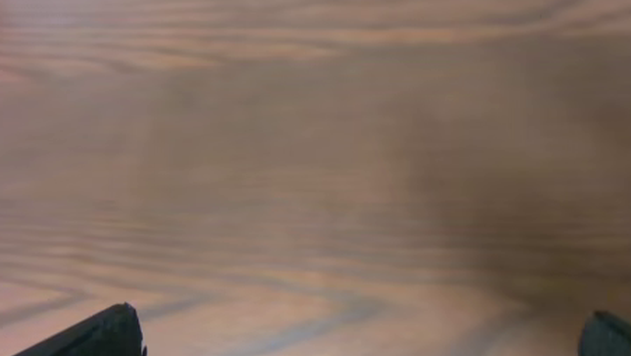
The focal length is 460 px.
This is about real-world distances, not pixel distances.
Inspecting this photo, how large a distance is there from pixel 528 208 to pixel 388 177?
0.085 meters

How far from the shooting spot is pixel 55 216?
1.125ft

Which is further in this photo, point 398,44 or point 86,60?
point 86,60

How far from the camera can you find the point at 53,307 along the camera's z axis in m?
0.312

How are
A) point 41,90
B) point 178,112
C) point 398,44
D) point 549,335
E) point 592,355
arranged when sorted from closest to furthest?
point 592,355 → point 549,335 → point 398,44 → point 178,112 → point 41,90

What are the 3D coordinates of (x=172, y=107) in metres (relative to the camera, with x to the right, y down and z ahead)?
(-0.107, -0.054, 0.357)

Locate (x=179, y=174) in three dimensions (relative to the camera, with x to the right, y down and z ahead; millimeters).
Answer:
(-94, -2, 329)

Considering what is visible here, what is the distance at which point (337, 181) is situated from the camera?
0.961 feet

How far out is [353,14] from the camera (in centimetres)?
34.7

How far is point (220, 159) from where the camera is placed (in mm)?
325

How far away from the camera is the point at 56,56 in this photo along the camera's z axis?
416 mm

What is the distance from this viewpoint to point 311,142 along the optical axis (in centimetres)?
31.0

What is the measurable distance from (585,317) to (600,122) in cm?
11.8

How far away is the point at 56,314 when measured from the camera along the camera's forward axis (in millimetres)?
308

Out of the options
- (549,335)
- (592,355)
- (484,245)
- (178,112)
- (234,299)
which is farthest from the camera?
(178,112)

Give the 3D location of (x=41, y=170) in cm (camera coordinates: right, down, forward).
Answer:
(-20.8, -0.6, 36.5)

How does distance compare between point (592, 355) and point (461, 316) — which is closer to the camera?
point (592, 355)

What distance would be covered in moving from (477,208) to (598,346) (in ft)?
0.597

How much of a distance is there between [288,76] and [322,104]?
38 mm

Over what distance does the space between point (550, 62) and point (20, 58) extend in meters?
0.442

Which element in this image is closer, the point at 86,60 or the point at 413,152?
the point at 413,152

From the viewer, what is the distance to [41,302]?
0.316 metres

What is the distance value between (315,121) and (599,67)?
0.189m
